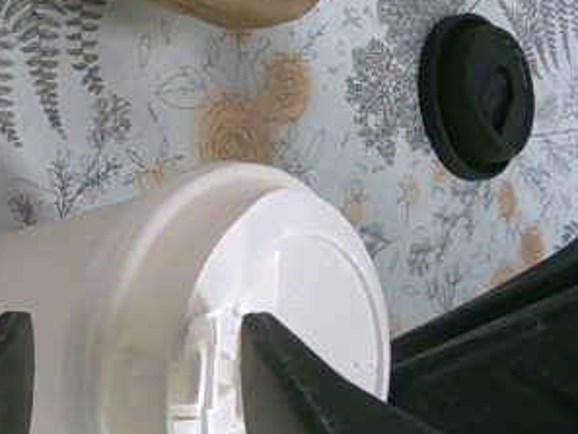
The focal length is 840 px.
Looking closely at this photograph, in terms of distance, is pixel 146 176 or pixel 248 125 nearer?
pixel 146 176

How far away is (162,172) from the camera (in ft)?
1.03

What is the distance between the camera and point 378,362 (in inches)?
8.00

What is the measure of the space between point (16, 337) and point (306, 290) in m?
0.08

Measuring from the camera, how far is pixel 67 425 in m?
0.16

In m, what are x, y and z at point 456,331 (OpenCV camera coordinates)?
(0.043, 0.030, 0.231)

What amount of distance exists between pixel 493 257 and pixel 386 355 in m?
0.30

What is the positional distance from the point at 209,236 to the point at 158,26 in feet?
0.57

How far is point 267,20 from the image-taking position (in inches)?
11.03

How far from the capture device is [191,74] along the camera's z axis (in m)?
0.33

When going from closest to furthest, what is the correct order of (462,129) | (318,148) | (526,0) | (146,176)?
(146,176) < (318,148) < (462,129) < (526,0)

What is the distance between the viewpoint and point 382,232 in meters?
0.41

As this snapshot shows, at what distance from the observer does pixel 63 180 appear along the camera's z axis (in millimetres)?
280

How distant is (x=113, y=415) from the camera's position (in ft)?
0.51

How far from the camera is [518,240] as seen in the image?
0.51 meters

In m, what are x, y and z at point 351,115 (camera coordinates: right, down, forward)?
(0.027, -0.047, 0.400)

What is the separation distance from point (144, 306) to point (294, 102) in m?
0.23

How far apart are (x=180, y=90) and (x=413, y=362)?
15.3 cm

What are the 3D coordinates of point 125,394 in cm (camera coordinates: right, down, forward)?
(-3.1, 3.3, 15.4)

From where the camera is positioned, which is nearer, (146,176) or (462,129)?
(146,176)

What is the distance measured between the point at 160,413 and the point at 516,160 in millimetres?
398

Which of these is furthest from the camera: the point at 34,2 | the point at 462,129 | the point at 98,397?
the point at 462,129

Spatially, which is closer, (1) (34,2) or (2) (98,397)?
(2) (98,397)
